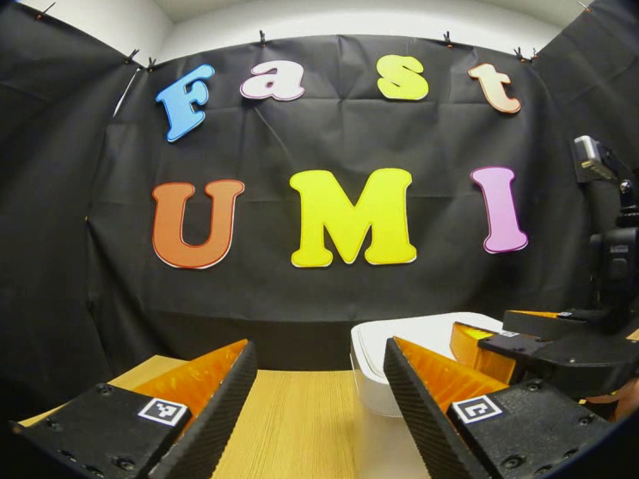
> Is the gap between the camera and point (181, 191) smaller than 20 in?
No.
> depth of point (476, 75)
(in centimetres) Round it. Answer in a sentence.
From the viewpoint of this photo, point (476, 75) is 73 cm away.
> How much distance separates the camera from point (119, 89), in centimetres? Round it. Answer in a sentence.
Relative to the camera, point (119, 89) sits at a depth of 68 cm.
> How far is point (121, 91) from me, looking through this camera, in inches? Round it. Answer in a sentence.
Measured from the camera, point (121, 91) is 28 in away.
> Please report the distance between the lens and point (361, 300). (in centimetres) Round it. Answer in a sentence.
From where the picture was taken, point (361, 300) is about 68 cm away.
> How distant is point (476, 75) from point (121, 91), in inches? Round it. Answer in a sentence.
The distance separating point (121, 91) and point (476, 75) is roughly 53 in.
